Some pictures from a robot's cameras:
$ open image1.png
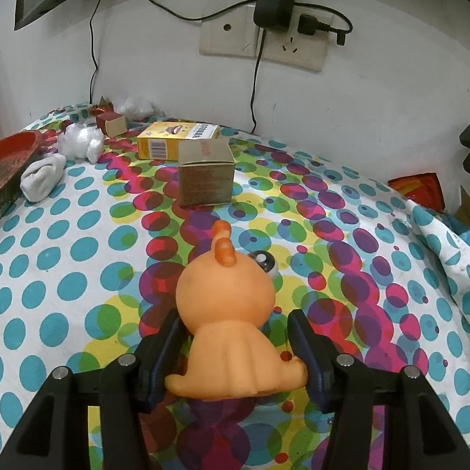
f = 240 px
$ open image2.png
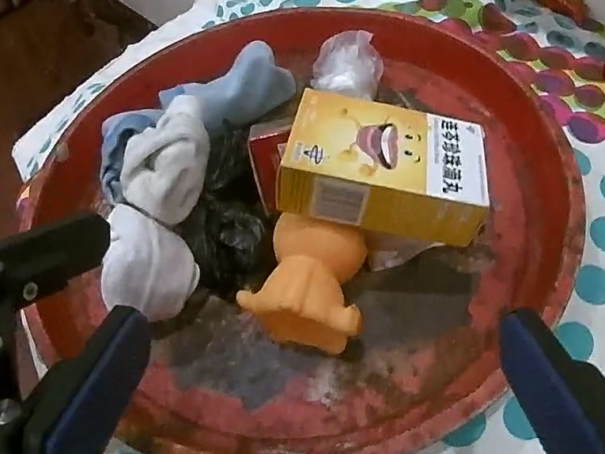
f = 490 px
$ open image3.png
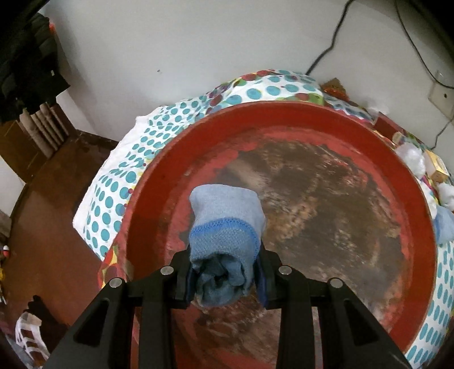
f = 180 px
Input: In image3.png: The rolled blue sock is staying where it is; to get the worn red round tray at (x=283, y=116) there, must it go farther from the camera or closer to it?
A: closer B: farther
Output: A: closer
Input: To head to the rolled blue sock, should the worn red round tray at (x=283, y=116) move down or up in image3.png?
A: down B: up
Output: A: down
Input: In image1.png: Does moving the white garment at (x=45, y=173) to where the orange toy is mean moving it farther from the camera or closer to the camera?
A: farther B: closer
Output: B: closer
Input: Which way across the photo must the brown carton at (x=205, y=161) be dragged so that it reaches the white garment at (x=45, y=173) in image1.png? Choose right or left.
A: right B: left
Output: B: left
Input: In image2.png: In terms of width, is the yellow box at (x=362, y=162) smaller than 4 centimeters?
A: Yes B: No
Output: B: No
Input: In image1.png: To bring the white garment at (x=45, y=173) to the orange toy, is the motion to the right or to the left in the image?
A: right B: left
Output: A: right
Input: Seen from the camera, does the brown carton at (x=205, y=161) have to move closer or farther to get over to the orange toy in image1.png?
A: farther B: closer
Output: B: closer
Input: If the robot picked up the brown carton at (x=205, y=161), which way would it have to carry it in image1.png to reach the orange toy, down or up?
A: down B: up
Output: A: down
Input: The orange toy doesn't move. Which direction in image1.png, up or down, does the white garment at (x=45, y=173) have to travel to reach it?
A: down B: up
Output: A: down
